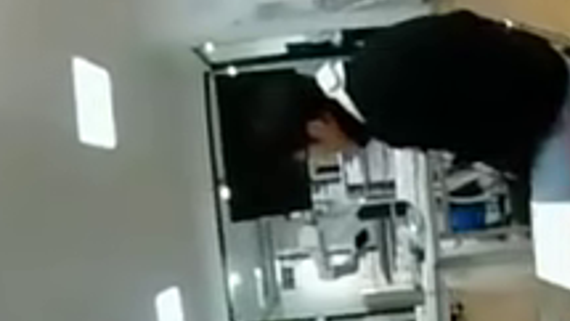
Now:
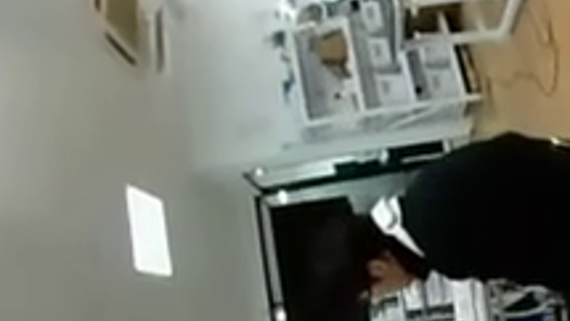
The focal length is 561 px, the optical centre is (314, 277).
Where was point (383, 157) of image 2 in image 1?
[336, 39]
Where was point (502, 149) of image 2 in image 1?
[454, 25]
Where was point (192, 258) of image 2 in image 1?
[137, 131]
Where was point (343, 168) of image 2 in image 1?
[295, 47]
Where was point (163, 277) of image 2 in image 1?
[107, 150]
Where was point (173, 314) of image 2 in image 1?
[116, 190]
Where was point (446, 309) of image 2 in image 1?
[388, 185]
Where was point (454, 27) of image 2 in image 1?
out of view
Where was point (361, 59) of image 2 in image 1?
out of view
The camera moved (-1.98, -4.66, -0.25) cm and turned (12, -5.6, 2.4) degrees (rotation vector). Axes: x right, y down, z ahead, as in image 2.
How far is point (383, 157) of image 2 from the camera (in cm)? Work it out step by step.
Match in image 1: (336, 39)
Lens distortion: too large to triangulate
Estimated depth ≈ 579.0 cm
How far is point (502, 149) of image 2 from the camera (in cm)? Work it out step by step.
Match in image 1: (454, 25)
Lens distortion: too large to triangulate
Estimated depth ≈ 123.2 cm
